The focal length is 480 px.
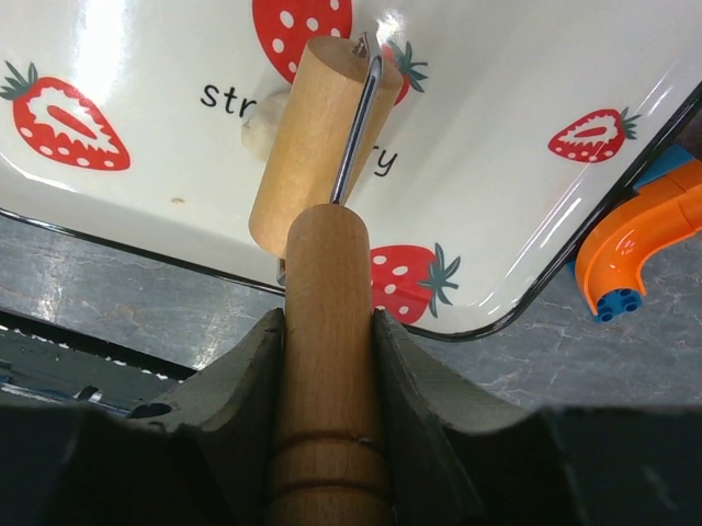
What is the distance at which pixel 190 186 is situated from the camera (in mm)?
269

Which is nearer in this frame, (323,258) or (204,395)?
(204,395)

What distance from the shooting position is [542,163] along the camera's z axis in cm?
27.3

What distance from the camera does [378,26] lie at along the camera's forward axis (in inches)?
8.79

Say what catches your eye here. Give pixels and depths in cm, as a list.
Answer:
- dough (263,124): 23.9 cm

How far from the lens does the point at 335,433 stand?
0.342ft

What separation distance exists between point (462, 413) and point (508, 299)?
0.28m

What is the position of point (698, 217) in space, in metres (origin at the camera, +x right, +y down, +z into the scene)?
(0.186, -0.024, 0.258)

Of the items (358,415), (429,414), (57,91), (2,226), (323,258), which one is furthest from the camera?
(2,226)

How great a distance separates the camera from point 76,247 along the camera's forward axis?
29.4 centimetres

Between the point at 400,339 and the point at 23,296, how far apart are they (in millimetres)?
311

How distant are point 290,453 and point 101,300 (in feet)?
0.90

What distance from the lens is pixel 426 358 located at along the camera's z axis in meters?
0.10

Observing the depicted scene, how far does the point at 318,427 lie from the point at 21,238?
0.901 ft

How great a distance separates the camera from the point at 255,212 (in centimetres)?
22.1

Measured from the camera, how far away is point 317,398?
0.11m

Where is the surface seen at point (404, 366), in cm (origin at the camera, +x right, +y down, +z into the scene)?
(1.1, 2.1, 9.6)

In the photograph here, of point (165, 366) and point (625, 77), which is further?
point (165, 366)
